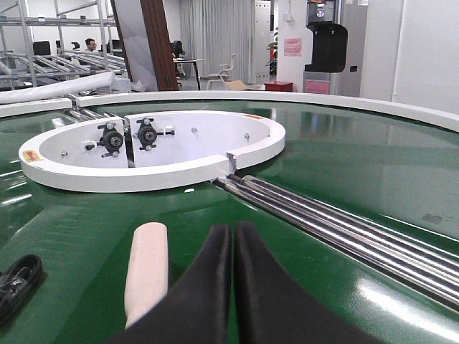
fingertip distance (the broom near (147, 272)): 23.1 centimetres
